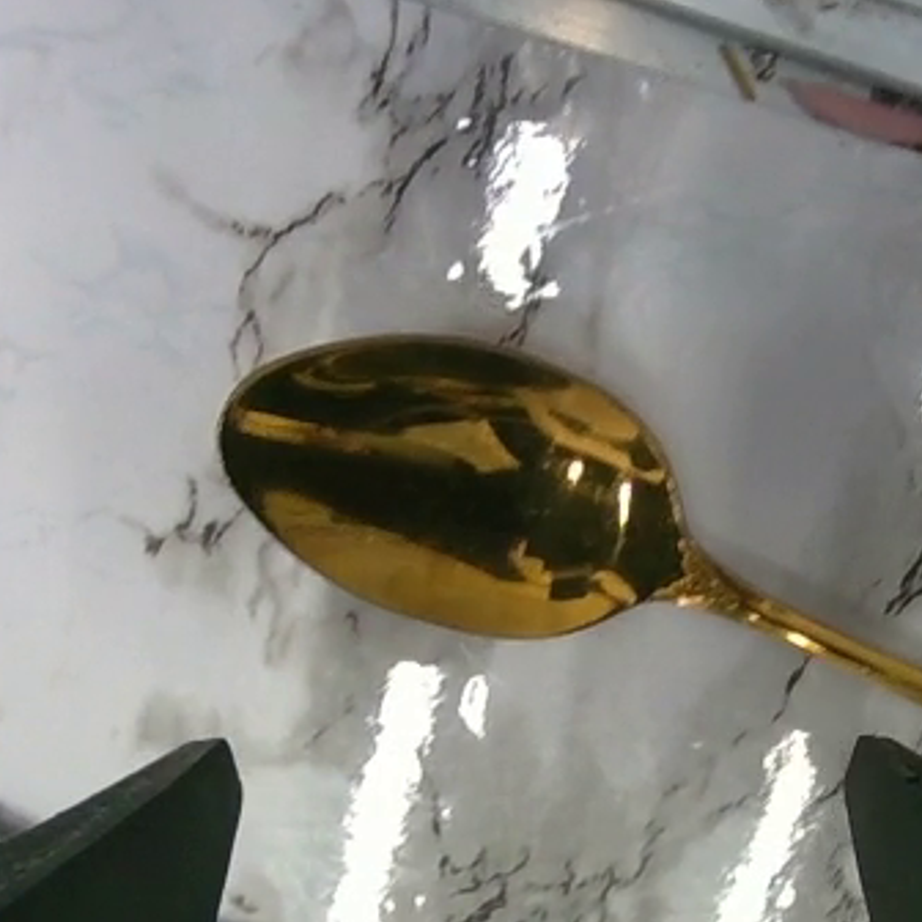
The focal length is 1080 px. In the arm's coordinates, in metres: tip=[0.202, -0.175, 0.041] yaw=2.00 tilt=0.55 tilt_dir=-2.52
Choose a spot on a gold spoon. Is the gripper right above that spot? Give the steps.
Gold spoon: at (467, 484)
Going straight down, the gripper lands at: (566, 682)
Gap right in the image ≈ -0.009 m
Gap up in the image ≈ 0.037 m
Image right, in the arm's axes = (cos(yaw), sin(yaw)) = (cos(2.00), sin(2.00)) = (-0.416, 0.909)
Image up, in the arm's axes = (-sin(yaw), cos(yaw)) = (-0.909, -0.416)
Move = gap right * image right + gap up * image up = -0.009 * (-0.416, 0.909) + 0.037 * (-0.909, -0.416) = (-0.030, -0.024) m
Goal = tip + move = (0.202, -0.175) + (-0.030, -0.024) = (0.172, -0.199) m
Distance to move = sqrt((-0.030)^2 + (-0.024)^2) = 0.038 m
Lined up (within 0.02 m)? 0.038 >= 0.02, so no
